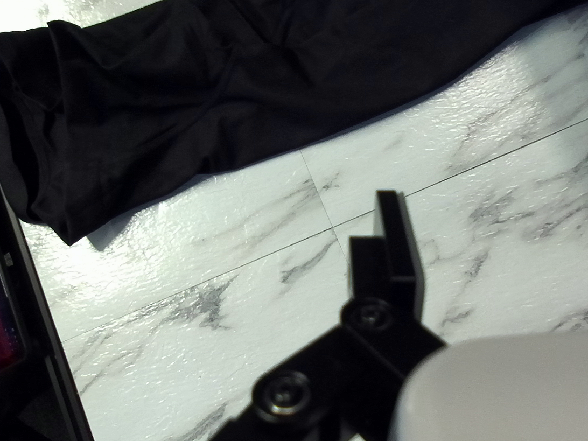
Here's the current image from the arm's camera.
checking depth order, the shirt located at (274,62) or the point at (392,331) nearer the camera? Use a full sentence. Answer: Checking the shirt located at (274,62) against the point at (392,331), the one with less depth is the point at (392,331).
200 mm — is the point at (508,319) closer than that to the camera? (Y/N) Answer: N
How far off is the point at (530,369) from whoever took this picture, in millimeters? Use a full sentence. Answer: From the viewpoint of this photo, the point at (530,369) is 74 mm away.
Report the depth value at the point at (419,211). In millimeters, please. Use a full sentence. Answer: The point at (419,211) is at a depth of 570 mm.
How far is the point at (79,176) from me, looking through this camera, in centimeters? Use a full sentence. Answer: Looking through the camera, the point at (79,176) is about 57.5 cm away.
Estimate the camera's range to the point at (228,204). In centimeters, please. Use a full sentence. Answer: The z-distance from the camera to the point at (228,204) is 59.5 cm.
